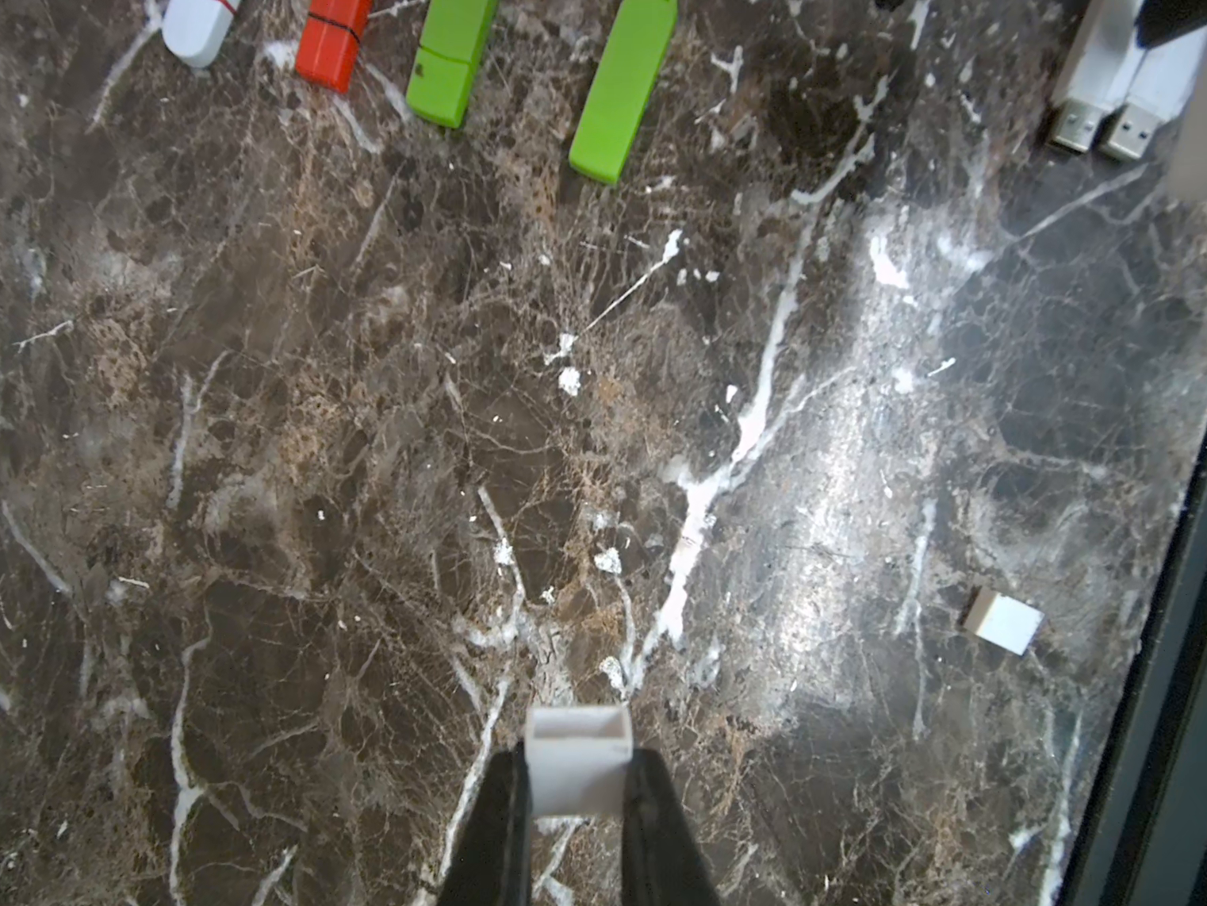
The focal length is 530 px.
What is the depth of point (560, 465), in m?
0.196
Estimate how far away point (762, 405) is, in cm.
19.0
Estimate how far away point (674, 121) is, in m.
0.184
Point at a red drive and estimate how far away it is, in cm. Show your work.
Position in the image: (319, 51)
Endpoints: (302, 31), (358, 47)
Apparent size = √((358 - 302)² + (47 - 31)²) = 58 px
Real size ≈ 1.9 cm
Depth = focal length × real size / apparent size = 530 × 1.9 / 58 = 17.4 cm
